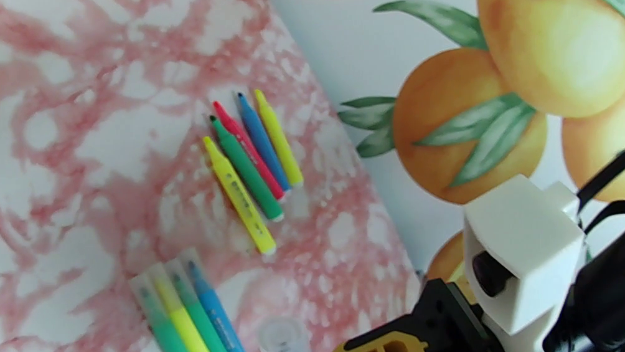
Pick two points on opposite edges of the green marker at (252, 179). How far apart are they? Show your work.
True size ≈ 12.1 cm
Edge pixels: (211, 116), (279, 220)
Size in the image = sqrt((279 - 211)^2 + (220 - 116)^2) = 124 px
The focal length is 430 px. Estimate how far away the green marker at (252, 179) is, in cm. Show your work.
Depth = focal length * true size / size in the image = 430 * 12.1 / 124 = 42.0 cm
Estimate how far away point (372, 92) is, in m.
0.658
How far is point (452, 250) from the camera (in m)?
0.697
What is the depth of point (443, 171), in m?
0.654
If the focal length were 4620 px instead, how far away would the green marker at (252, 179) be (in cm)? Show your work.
Depth = focal length * true size / size in the image = 4620 * 12.1 / 124 = 450.8 cm
